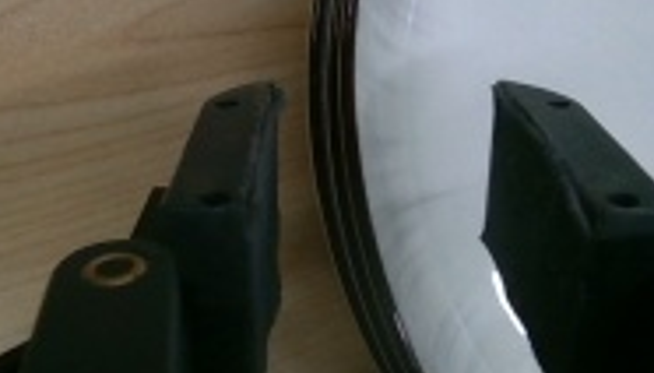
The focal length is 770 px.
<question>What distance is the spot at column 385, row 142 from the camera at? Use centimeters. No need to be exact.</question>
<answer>About 11 centimetres from the camera.</answer>
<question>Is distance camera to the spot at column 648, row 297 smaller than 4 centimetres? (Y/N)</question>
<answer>N.</answer>
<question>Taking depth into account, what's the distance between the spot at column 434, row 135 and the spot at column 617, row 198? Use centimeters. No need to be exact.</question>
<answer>Just about 5 centimetres.</answer>
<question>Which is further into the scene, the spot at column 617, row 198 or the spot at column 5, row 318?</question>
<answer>The spot at column 5, row 318, I'd say.</answer>
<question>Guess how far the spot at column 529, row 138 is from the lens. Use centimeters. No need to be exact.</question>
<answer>Roughly 9 centimetres.</answer>
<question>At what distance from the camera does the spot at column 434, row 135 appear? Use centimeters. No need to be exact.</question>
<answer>It's 12 centimetres away.</answer>
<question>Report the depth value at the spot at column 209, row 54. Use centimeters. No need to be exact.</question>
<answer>Depth: 14 centimetres.</answer>
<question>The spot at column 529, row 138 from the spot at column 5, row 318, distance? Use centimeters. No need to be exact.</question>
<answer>That's roughly 9 centimetres.</answer>
